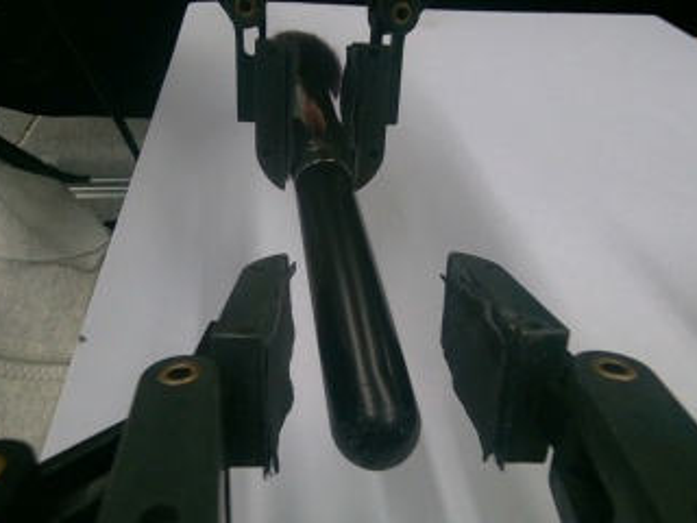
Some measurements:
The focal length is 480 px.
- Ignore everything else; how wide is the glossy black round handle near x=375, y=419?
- 1.4 centimetres
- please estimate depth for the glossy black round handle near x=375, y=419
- 7.6 centimetres
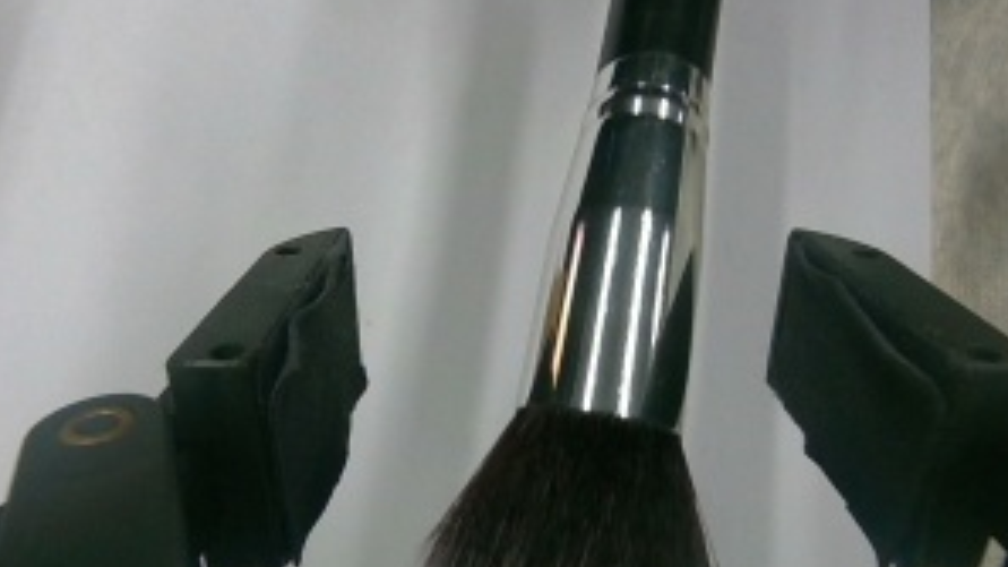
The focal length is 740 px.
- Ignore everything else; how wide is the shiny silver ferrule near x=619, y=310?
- 1.9 centimetres
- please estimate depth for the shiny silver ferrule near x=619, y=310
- 9.0 centimetres
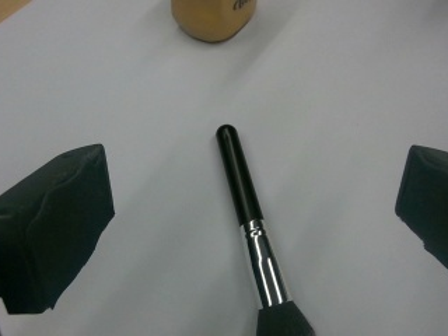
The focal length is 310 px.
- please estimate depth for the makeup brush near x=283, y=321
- 16.5 centimetres
